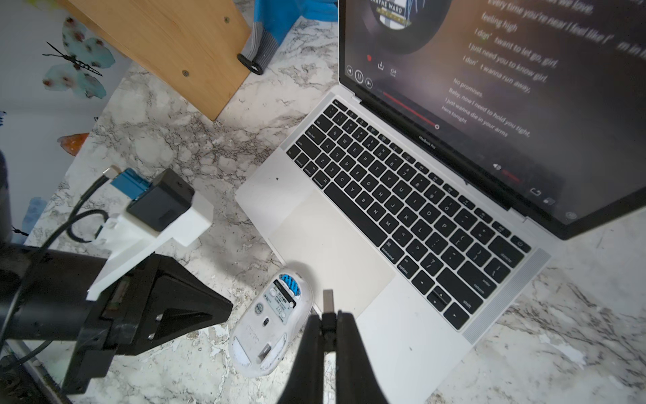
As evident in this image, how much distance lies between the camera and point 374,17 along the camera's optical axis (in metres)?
0.226

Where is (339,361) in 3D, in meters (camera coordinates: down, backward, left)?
(0.048, -0.073, -0.005)

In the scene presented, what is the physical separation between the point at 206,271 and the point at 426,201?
29.6cm

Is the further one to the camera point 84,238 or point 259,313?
point 84,238

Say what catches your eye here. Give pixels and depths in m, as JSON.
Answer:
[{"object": "board", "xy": [168, 41], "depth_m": 0.299}, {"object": "glossy screen", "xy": [524, 123], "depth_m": 0.175}, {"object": "laptop", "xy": [332, 240], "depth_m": 0.267}, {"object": "mouse", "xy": [271, 322], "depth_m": 0.229}]

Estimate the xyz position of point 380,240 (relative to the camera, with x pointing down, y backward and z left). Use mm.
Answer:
(41, -251, -62)

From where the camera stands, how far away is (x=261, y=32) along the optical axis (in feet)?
1.169

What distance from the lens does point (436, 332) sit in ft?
0.701

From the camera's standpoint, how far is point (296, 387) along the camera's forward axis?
0.061 m

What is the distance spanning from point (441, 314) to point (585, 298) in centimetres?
11.8

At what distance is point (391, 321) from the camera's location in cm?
22.7

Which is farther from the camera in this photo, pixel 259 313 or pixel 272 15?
pixel 272 15

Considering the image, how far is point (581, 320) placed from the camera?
193 millimetres

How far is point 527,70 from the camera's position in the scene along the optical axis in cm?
15.6

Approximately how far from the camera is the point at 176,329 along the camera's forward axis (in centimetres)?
20.2

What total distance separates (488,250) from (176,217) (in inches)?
10.79

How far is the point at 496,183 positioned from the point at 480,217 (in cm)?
3.4
